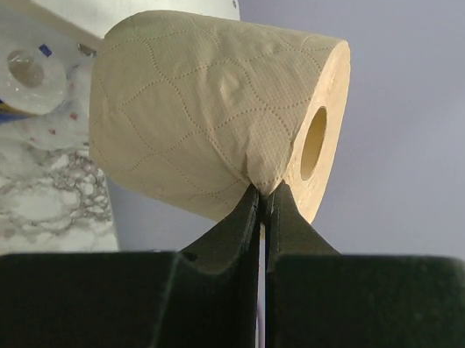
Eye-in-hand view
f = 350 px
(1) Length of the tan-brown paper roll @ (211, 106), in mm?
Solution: 134 mm
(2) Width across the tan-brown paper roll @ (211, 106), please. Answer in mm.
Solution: 92 mm
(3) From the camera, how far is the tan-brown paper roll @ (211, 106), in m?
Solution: 0.136 m
